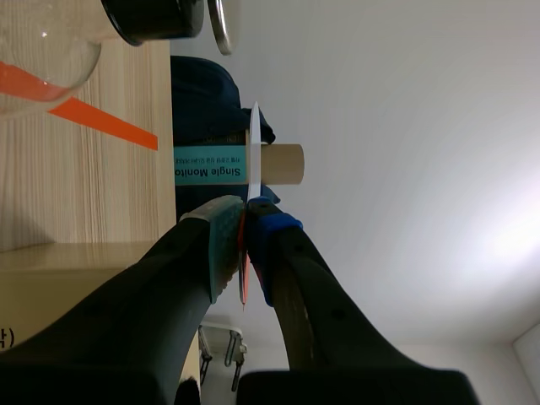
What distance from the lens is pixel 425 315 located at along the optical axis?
74.56 inches

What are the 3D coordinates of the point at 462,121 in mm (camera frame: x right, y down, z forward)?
(549, -232, 957)

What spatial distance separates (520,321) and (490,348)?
0.362 m

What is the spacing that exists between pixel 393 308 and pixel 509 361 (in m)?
0.976

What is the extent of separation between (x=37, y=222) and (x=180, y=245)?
0.188 meters

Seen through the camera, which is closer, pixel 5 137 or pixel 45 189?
pixel 5 137

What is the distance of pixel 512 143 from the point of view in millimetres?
1010

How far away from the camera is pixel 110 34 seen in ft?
0.369

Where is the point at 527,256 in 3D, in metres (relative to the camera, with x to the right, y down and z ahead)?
(1.114, 0.246, 1.437)

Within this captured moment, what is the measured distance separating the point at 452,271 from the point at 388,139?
89.2 cm

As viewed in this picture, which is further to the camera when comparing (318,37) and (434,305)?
(434,305)

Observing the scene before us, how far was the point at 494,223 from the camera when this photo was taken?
1287mm

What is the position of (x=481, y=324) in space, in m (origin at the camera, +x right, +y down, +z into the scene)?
(1.229, 0.741, 1.943)

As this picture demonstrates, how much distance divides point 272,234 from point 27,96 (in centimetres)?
10.4

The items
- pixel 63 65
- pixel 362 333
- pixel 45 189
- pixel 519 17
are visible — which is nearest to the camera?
pixel 362 333

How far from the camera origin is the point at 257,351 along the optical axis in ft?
7.533

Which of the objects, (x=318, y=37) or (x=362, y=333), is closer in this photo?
(x=362, y=333)

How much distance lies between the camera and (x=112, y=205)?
12.28 inches

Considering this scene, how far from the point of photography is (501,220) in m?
1.273

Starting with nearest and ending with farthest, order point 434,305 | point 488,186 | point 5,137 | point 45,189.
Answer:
point 5,137, point 45,189, point 488,186, point 434,305

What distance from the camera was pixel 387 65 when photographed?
2.760 feet

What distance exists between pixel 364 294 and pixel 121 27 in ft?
5.910

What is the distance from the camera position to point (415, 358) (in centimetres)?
217.0
